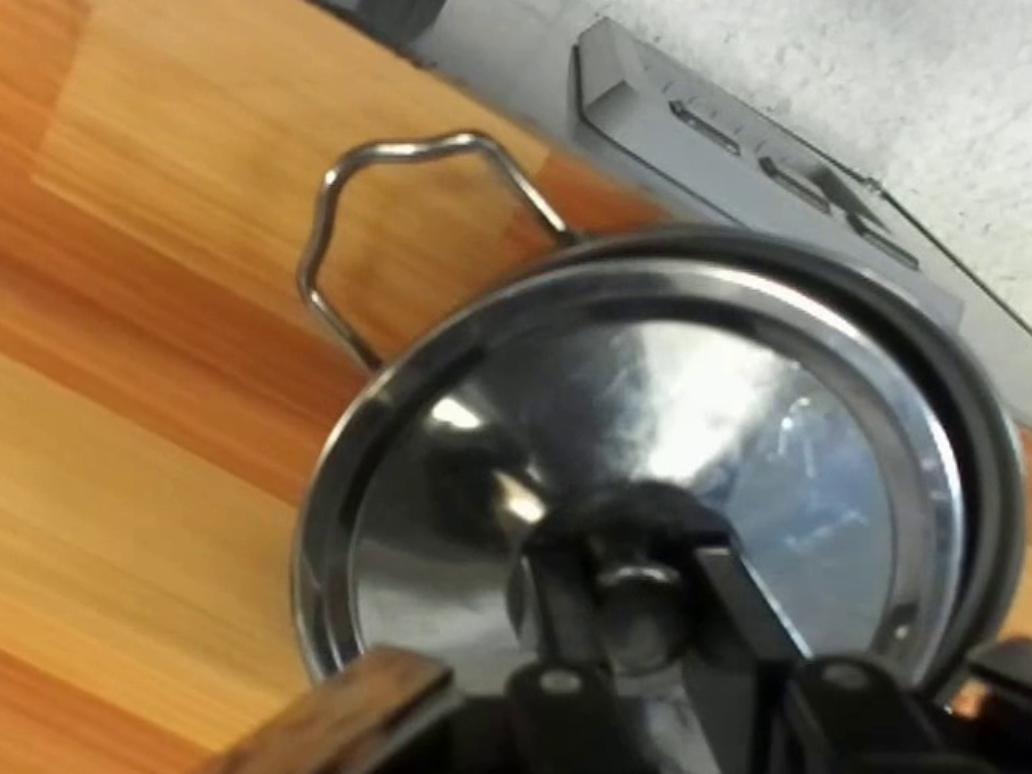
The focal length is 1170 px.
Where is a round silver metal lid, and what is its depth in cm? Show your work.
Location: (645, 368)
Opposite edges: (320, 464), (959, 471)
Apparent size = √((959 - 320)² + (471 - 464)²) = 639 px
True size ≈ 9.5 cm
Distance = focal length × true size / apparent size = 1170 × 9.5 / 639 = 17.4 cm
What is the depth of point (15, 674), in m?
0.229
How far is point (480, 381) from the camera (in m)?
0.170
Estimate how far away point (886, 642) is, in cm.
18.4
